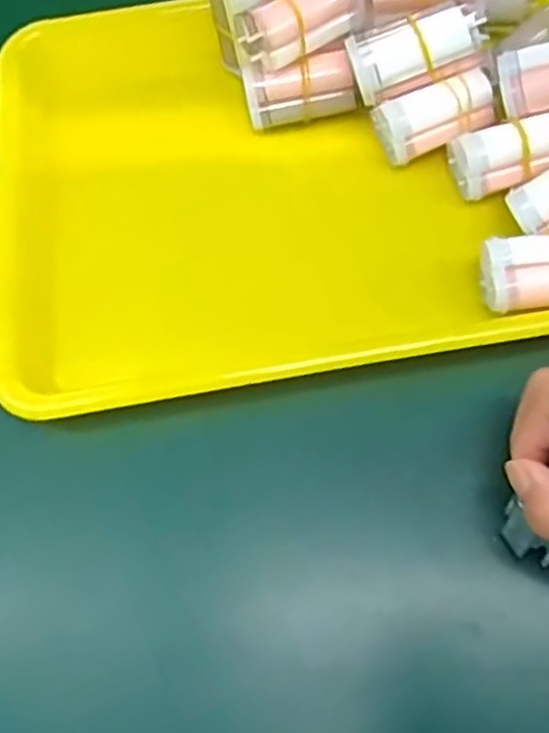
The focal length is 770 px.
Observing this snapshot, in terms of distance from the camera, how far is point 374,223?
45.0 centimetres

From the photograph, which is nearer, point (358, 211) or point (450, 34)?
point (450, 34)

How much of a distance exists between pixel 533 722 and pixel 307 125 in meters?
0.36

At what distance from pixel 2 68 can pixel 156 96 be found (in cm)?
9.1

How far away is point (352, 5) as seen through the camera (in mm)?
407

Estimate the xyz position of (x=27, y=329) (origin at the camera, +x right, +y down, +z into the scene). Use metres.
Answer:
(-0.127, -0.020, 0.404)

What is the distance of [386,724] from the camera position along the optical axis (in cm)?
46.8

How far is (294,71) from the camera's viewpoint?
1.374 ft

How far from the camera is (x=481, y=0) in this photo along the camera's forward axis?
0.40m

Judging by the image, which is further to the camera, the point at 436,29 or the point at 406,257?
the point at 406,257

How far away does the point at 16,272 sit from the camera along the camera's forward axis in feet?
1.36

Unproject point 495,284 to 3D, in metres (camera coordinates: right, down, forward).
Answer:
(0.107, -0.040, 0.368)

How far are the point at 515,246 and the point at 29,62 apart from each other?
30.5 centimetres

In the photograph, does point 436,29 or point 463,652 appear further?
point 463,652

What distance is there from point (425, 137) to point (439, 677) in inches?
12.21

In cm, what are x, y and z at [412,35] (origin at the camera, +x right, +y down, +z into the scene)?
(7.0, -16.9, 38.4)

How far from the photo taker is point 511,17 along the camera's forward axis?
444 mm

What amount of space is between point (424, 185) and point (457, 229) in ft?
0.11

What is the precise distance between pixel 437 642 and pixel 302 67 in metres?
0.34

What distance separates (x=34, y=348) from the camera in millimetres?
401

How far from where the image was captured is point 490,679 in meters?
0.45
